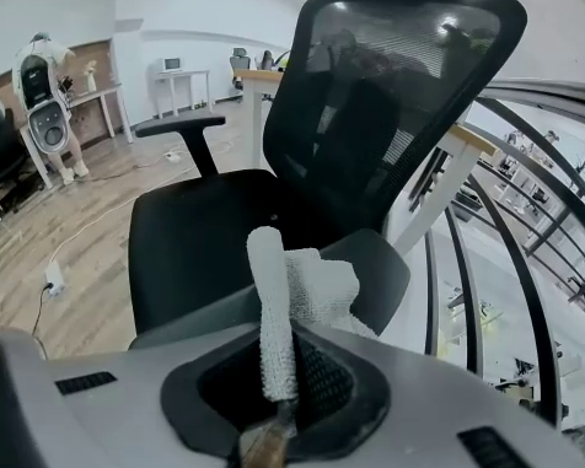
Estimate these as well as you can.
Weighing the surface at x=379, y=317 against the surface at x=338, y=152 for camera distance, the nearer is the surface at x=379, y=317.
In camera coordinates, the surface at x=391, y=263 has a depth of 16.3 cm.
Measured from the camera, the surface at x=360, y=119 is 29.8 cm away.
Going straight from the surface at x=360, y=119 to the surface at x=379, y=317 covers 32.7 cm.
